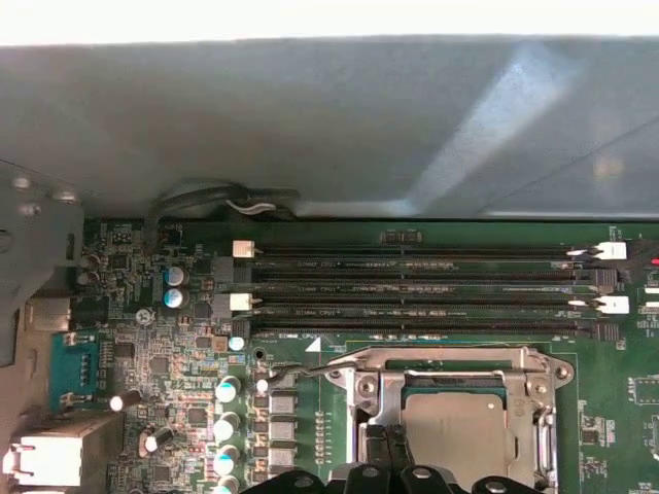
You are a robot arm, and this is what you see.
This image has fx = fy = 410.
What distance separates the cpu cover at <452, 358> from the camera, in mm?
168
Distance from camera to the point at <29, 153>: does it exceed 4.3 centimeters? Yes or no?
Yes.
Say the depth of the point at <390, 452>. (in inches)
5.2
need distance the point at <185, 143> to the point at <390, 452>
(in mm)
110
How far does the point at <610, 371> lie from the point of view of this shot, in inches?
6.6
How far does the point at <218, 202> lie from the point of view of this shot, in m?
0.154
